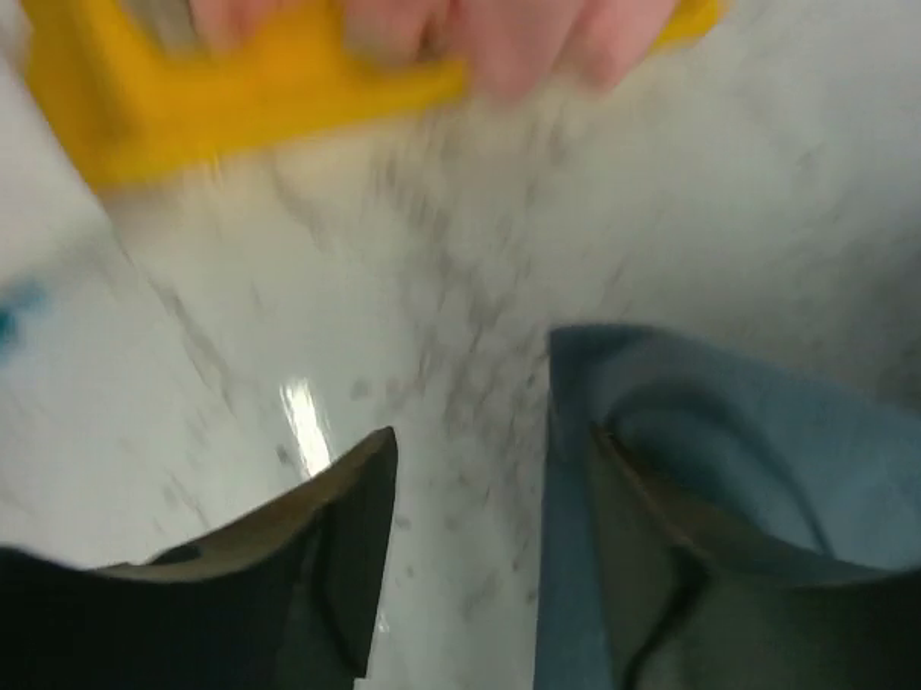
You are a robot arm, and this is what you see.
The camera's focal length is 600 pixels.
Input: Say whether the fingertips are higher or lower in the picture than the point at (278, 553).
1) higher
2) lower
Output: 1
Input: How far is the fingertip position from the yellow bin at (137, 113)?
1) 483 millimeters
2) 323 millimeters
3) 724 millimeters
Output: 2
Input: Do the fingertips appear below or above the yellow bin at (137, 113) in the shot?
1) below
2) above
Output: 1
